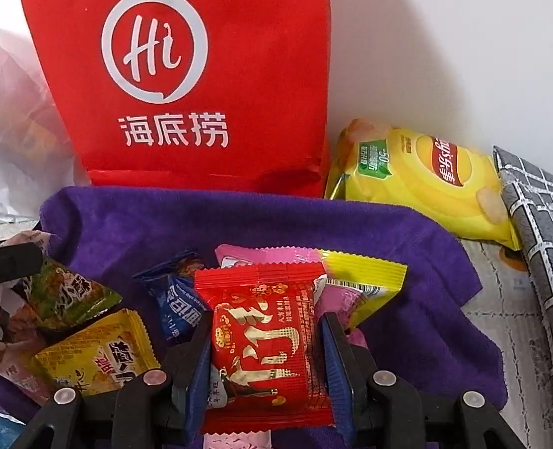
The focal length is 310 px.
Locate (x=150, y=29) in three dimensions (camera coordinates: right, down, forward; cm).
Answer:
(-7.8, -12.6, 15.3)

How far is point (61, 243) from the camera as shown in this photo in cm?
23.5

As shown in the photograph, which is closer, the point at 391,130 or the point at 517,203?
the point at 517,203

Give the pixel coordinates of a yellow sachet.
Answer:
(99,351)

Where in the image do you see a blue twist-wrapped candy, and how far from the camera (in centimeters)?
(177, 301), 18.7 centimeters

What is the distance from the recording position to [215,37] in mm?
154

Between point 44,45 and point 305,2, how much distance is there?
0.200 m

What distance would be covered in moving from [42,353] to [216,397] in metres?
0.108

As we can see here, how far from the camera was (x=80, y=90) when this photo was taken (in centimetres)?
19.1

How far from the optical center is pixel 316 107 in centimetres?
17.7

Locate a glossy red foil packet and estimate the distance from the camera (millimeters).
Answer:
[266, 346], 97 millimeters

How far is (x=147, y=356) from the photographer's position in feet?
0.544

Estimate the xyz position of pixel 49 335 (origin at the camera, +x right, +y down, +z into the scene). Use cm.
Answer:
(-16.1, 7.6, 16.2)

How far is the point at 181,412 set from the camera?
0.063 meters

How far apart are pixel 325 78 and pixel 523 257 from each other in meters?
0.238

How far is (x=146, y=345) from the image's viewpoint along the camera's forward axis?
0.563ft

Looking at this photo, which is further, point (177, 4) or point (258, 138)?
point (258, 138)

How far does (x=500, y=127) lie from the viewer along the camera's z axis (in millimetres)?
275

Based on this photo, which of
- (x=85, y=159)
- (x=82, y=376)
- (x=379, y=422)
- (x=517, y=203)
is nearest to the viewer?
(x=379, y=422)

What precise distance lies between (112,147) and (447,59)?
12.99 inches
